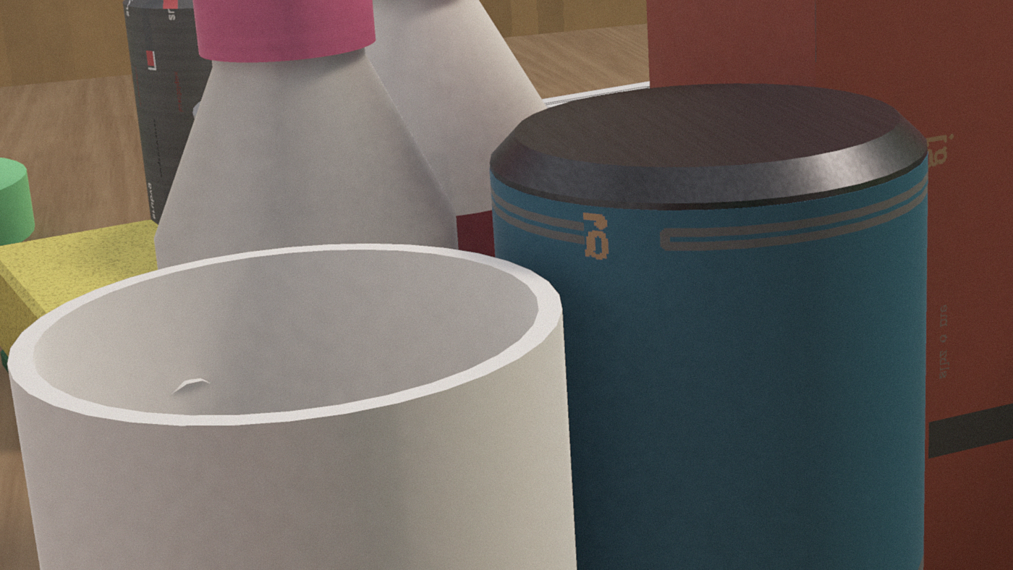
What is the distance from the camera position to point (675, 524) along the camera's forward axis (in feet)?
0.805

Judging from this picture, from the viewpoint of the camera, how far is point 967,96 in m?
0.301

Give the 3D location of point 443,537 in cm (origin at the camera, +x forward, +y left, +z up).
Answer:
(20.1, 0.7, -3.0)

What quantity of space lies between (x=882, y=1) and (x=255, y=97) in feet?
0.349

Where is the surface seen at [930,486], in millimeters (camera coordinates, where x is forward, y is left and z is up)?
(320, -79, -38)

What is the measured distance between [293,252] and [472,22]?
0.124 m

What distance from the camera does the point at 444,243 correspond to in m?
0.292

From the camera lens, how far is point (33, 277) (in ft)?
1.639

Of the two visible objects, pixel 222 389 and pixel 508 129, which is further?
pixel 508 129

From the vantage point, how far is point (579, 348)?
24.4 centimetres

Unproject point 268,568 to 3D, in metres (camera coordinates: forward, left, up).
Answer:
(0.196, 0.027, -0.032)

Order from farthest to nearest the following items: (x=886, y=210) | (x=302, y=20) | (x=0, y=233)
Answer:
(x=0, y=233), (x=302, y=20), (x=886, y=210)

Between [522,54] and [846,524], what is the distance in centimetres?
80.6

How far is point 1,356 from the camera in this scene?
54.1 centimetres

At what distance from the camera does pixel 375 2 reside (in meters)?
0.363

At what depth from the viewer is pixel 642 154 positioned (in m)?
0.242

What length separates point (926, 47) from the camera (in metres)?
0.295

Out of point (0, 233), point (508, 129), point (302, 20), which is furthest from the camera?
point (0, 233)

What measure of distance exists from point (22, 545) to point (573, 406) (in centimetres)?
21.7

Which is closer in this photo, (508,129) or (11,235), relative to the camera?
(508,129)

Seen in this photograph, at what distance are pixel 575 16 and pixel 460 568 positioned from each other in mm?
3716

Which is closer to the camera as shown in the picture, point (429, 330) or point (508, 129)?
point (429, 330)

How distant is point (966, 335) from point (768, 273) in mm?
95
